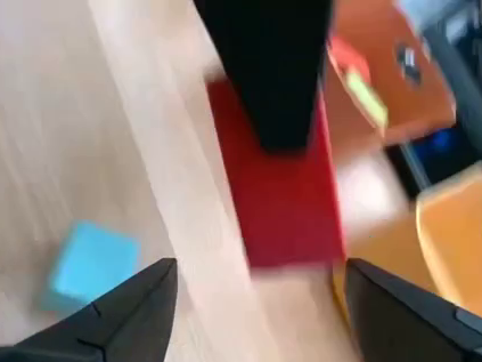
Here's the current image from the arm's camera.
the light blue block at pixel <92, 266> forward offset from the gripper tips along the gripper's pointing direction	3.2 centimeters.
side offset from the fingertips to the red block at pixel <286, 211>	0.7 centimeters right.
the light blue block at pixel <92, 266> left-right offset from the fingertips	6.3 centimeters left.
the red block at pixel <286, 211> depth (from camera)	10.4 centimeters.
